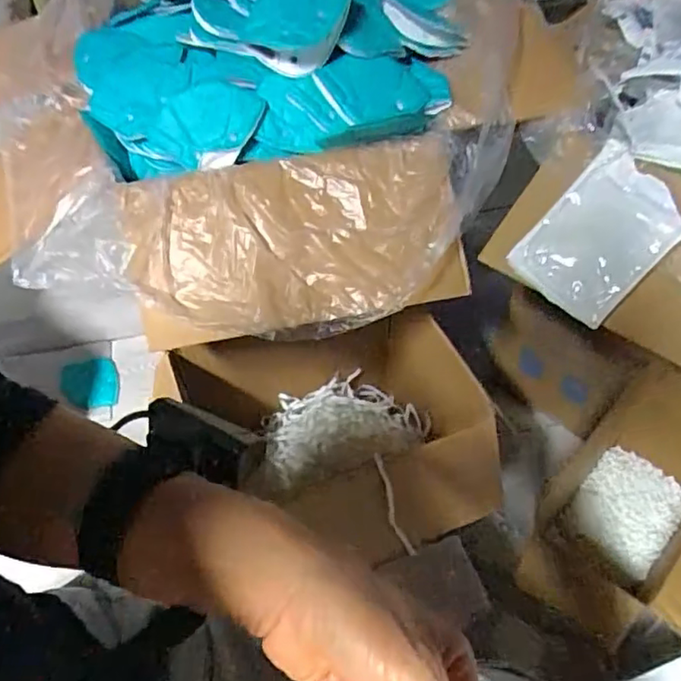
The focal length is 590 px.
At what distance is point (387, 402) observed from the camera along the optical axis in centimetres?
97.0

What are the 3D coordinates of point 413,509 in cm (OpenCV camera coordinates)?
(9.0, 20.7, 72.2)

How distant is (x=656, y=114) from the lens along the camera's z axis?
716 mm

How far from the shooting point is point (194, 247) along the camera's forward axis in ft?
2.20

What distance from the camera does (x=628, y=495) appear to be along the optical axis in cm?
94.6

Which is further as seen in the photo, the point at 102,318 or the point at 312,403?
the point at 102,318

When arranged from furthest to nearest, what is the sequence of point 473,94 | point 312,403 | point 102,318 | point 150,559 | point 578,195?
1. point 102,318
2. point 312,403
3. point 473,94
4. point 578,195
5. point 150,559

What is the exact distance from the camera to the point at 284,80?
2.368 ft

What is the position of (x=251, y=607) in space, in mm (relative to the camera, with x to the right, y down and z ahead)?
(-41, 123, 270)

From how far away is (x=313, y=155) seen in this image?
70.5 cm

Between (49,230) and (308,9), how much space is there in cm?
39.5

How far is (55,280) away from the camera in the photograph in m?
0.68

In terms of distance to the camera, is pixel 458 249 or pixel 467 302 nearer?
pixel 458 249

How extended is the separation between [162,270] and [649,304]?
526mm

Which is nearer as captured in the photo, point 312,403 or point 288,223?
point 288,223

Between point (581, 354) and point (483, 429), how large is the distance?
334 millimetres

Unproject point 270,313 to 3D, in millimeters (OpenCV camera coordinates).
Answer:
(-77, -30, 659)

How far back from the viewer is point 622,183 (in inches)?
25.53

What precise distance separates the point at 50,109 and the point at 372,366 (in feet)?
1.89

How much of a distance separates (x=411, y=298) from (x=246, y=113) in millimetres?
293

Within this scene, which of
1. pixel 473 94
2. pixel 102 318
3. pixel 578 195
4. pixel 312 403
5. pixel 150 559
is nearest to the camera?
pixel 150 559

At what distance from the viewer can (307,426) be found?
88.3 centimetres

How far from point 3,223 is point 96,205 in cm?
15.5
